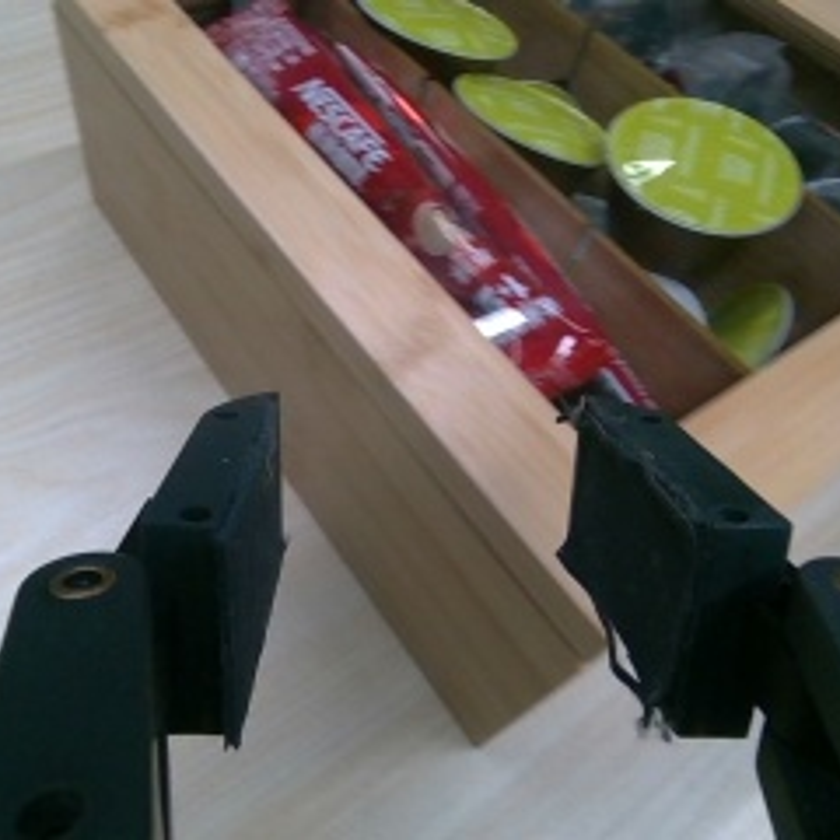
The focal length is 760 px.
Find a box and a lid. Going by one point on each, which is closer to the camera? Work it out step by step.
Box: pixel (425, 439), depth ≈ 14.4 cm
Lid: pixel (705, 166), depth ≈ 20.3 cm
Depths: 14.4 < 20.3
Answer: box
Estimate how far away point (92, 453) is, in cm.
22.4
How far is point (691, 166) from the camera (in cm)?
20.3
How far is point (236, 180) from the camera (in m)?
0.170
